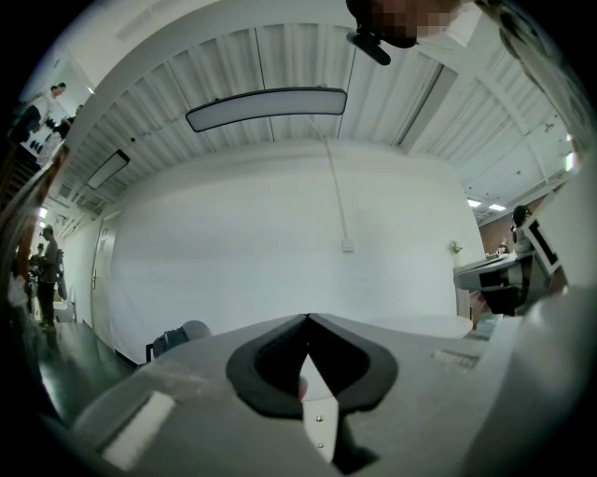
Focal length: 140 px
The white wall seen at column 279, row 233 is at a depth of 104.3 cm.
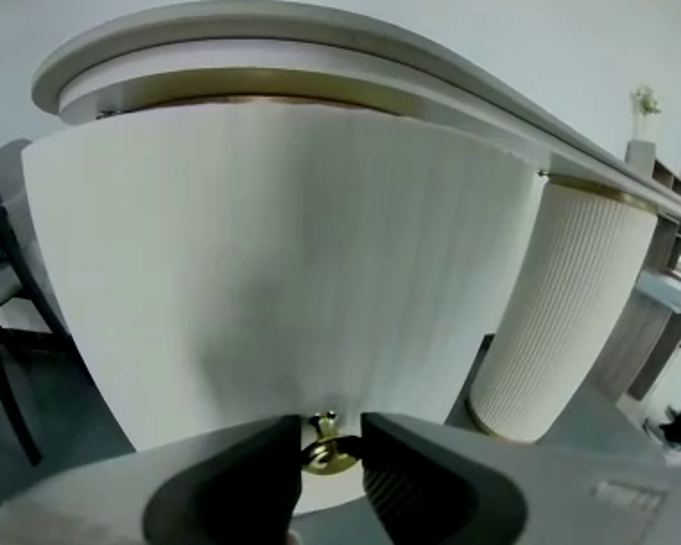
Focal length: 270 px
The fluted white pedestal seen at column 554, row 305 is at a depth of 51.8 cm.
